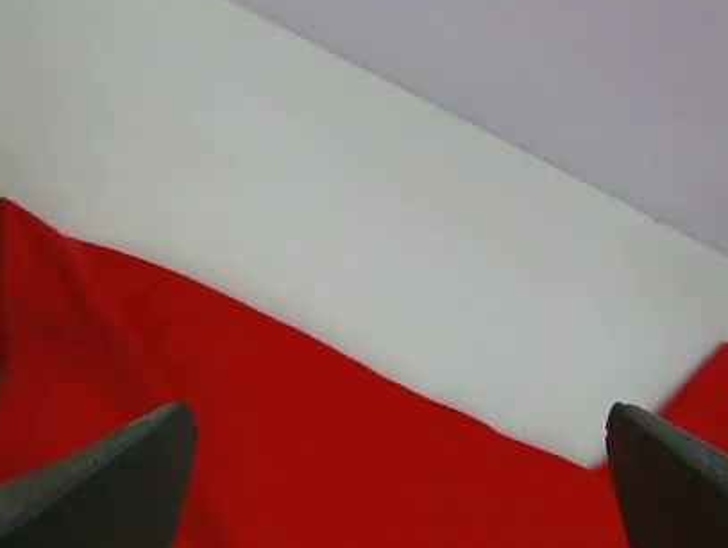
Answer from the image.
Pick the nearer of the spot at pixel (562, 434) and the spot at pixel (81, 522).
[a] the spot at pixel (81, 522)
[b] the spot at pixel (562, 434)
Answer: a
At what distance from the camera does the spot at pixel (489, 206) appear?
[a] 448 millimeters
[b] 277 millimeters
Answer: a
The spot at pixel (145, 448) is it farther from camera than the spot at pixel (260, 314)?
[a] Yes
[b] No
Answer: b
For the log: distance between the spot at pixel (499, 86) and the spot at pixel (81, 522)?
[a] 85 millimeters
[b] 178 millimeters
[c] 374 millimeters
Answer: c
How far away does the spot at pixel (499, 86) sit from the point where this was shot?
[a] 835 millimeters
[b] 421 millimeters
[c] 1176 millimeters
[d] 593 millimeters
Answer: b
